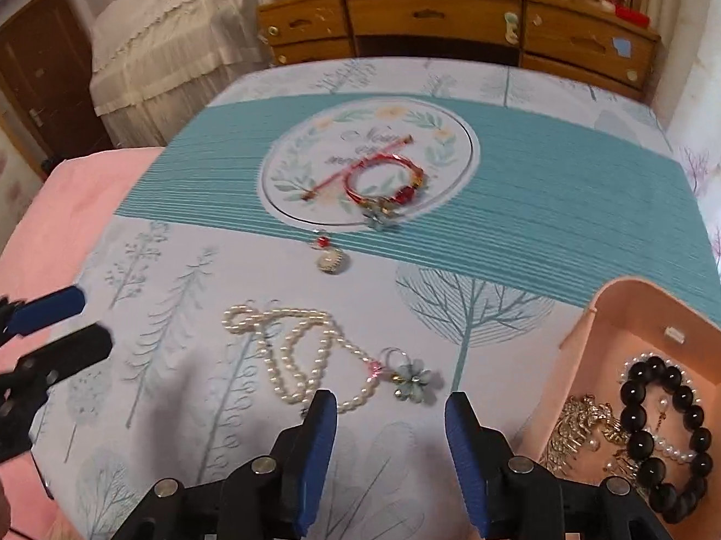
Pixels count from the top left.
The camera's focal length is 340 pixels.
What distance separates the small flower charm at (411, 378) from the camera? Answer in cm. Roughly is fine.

18 cm

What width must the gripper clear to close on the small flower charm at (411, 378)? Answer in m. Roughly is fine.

0.02 m

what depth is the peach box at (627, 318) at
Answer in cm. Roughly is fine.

16 cm

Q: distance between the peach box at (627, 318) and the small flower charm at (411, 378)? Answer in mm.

133 mm

